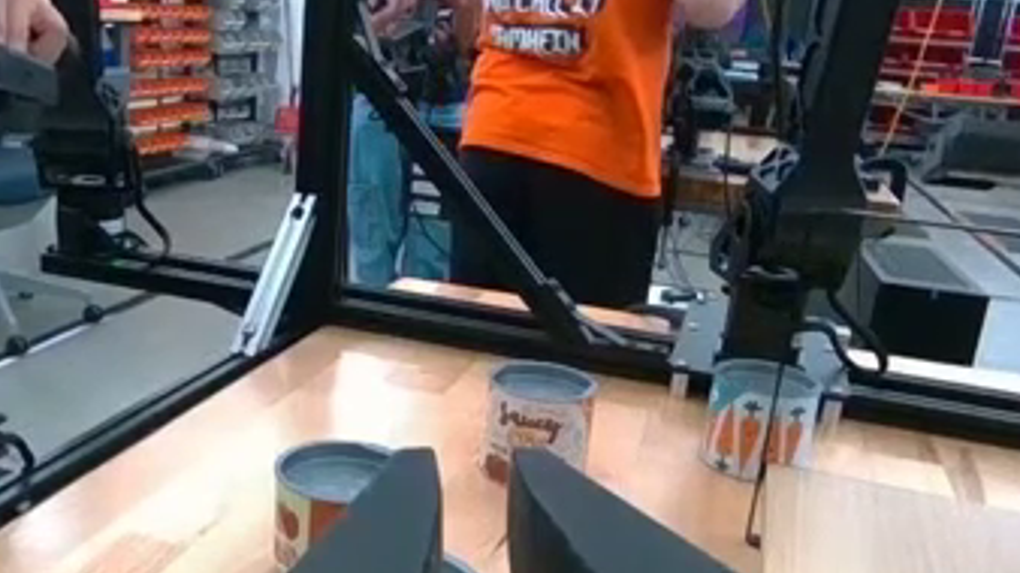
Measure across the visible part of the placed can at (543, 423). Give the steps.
Actual size ~ 5.7 cm
Edges: (490, 419), (589, 428)
Size in pixels = sqrt((589 - 490)**2 + (428 - 419)**2) = 99 px
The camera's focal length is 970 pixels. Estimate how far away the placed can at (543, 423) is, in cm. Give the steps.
Distance from the camera = focal length * actual size / size in pixels = 970 * 5.7 / 99 = 55.8 cm
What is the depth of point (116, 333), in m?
3.510
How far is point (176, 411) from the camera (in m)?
0.627
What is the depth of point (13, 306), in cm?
358.8
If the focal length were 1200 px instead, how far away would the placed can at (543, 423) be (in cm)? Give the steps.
Distance from the camera = focal length * actual size / size in pixels = 1200 * 5.7 / 99 = 69.1 cm
